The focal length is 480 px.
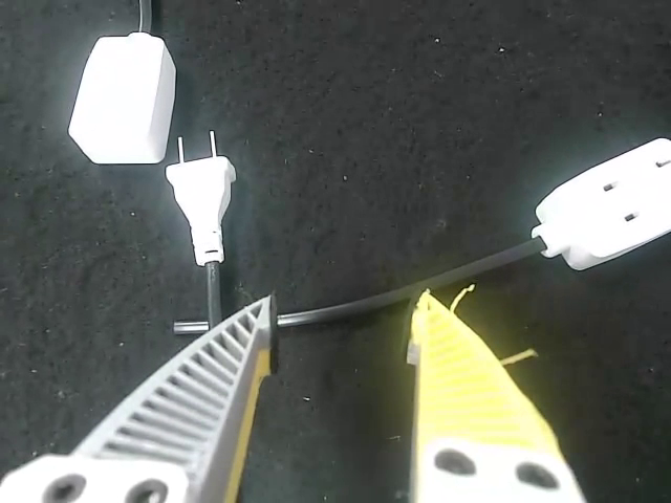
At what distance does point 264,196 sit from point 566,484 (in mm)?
145

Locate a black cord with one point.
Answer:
(468, 269)

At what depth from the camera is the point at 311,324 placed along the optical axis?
0.173m

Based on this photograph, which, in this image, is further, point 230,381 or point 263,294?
point 263,294

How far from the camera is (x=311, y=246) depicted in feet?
0.603

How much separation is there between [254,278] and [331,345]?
3.9cm

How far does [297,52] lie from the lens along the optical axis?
0.219 metres

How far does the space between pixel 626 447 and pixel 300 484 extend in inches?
4.14

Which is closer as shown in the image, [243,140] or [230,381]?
[230,381]

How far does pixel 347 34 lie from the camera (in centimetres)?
22.1

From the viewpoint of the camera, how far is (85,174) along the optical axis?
0.662 ft

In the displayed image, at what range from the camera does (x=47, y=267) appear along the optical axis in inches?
7.37

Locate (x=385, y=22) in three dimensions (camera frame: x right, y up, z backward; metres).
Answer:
(0.029, 0.103, -0.222)

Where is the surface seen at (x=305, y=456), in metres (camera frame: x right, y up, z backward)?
(-0.006, -0.070, -0.158)

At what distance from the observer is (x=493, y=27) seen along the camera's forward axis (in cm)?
21.7

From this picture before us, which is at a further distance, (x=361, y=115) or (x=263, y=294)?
(x=361, y=115)

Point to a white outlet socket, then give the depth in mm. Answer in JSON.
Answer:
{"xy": [121, 97], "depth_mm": 188}

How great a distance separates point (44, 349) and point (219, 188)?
0.285 ft

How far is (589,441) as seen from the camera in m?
0.154

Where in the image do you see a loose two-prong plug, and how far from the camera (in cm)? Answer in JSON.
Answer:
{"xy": [200, 194], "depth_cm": 17.8}
